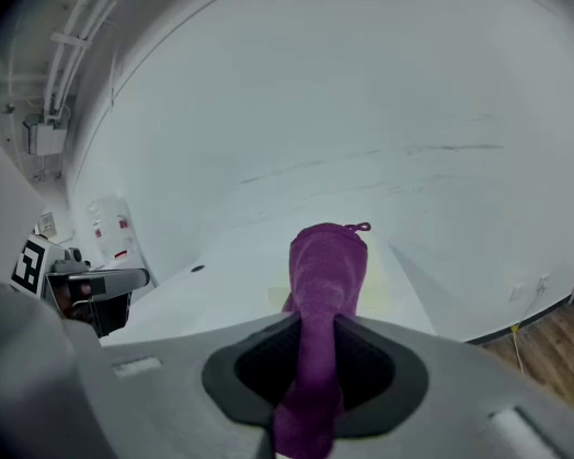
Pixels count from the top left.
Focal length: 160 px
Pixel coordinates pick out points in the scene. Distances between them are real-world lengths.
the spot at (273,225) / the spot at (267,151) distance: 28.0 cm
the spot at (329,314) / the cloth located at (322,286) distance: 1.9 cm
the spot at (296,81) / the spot at (303,299) distance: 68.3 cm
the spot at (421,206) / the spot at (228,276) distance: 72.9 cm
closer to viewer the spot at (421,206) vs the spot at (267,151): the spot at (421,206)
